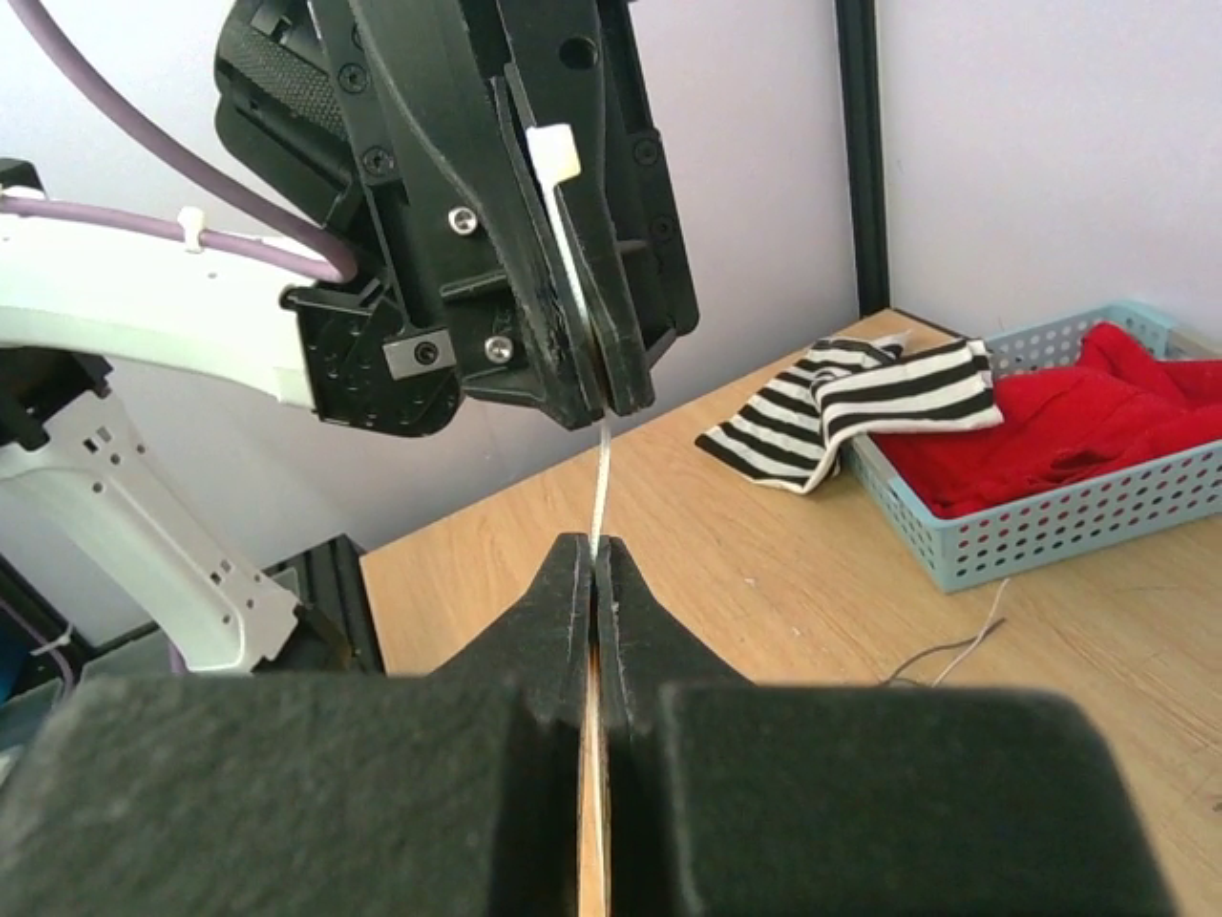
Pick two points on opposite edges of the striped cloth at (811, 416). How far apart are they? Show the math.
Real span ~ 27.3 cm
Endpoints: (711, 453), (986, 354)
Span in the image = sqrt((986 - 711)**2 + (453 - 354)**2) = 292 px
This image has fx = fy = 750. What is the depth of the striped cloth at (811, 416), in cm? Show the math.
Distance = focal length * real span / span in the image = 750 * 27.3 / 292 = 70.1 cm
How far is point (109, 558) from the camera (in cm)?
42.7
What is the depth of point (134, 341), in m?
0.318
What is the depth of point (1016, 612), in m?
0.547
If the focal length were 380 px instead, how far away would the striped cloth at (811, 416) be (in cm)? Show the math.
Distance = focal length * real span / span in the image = 380 * 27.3 / 292 = 35.5 cm
